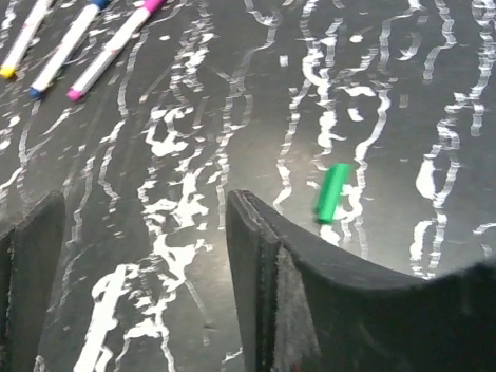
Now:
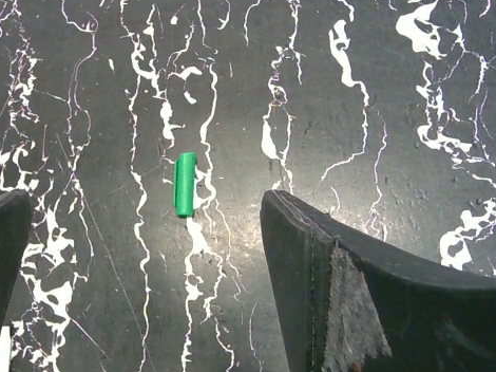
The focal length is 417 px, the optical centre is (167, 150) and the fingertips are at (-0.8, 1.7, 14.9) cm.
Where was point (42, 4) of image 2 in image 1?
out of view
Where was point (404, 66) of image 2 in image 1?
out of view
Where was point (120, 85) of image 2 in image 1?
[287, 82]
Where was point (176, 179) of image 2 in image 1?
[324, 185]
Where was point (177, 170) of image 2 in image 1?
[327, 178]
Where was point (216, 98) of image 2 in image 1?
[384, 124]
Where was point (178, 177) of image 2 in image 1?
[327, 184]
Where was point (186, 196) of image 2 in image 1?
[331, 204]
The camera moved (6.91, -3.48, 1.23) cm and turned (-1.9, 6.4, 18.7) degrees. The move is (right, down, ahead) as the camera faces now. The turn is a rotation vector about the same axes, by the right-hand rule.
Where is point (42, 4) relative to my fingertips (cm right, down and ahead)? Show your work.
Same point in image 1: out of view, so can't triangulate
Depth ~ 35.1 cm
Right of the camera = (x - centre x) * depth / focal length = (42 - 167) * 35.1 / 417 = -10.5 cm
Down from the camera = (y - centre y) * depth / focal length = (4 - 150) * 35.1 / 417 = -12.3 cm
From the fingertips = (right, down, depth) - fingertips = (-10.5, -12.3, 35.1) - (-0.8, 1.7, 14.9) = (-9.7, -14.0, 20.2) cm
Between the fingers? no
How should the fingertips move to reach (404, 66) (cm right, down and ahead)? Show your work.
Same point in image 1: out of view, so can't triangulate
Depth ~ 27.7 cm
Right of the camera ~ 16.0 cm
Down from the camera ~ -5.7 cm
From the fingertips = (right, down, depth) - fingertips = (16.0, -5.7, 27.7) - (-0.8, 1.7, 14.9) = (16.8, -7.4, 12.8) cm
Between the fingers? no
